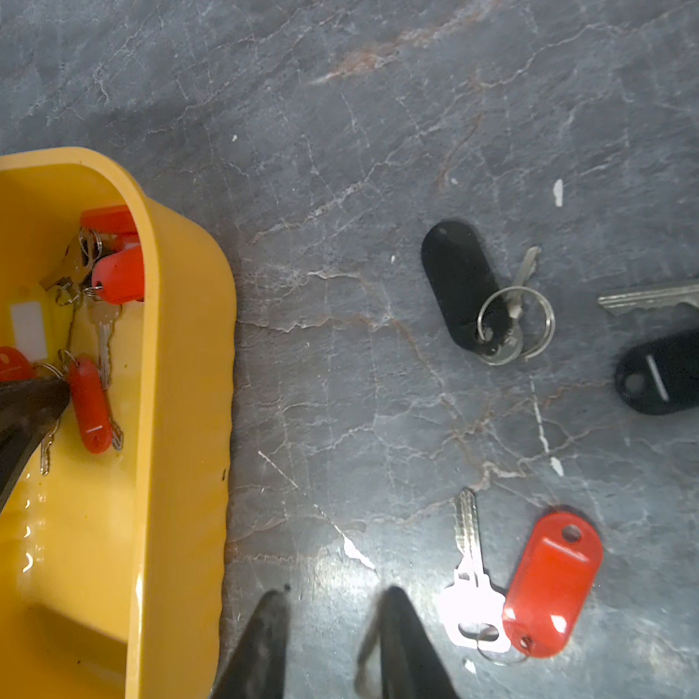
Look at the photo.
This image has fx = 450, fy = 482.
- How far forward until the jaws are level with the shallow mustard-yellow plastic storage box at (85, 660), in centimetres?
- 8.1 cm.
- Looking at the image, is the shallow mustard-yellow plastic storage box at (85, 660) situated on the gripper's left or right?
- Left.
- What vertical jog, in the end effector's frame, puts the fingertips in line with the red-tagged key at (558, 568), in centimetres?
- 4.6 cm down.
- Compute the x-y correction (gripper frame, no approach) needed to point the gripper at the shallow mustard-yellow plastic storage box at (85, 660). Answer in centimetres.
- 13.4 cm left, 16.2 cm down.
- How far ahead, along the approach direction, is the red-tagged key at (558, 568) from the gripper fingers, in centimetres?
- 4.4 cm.
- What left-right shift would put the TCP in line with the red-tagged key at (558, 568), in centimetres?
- 7.7 cm right.
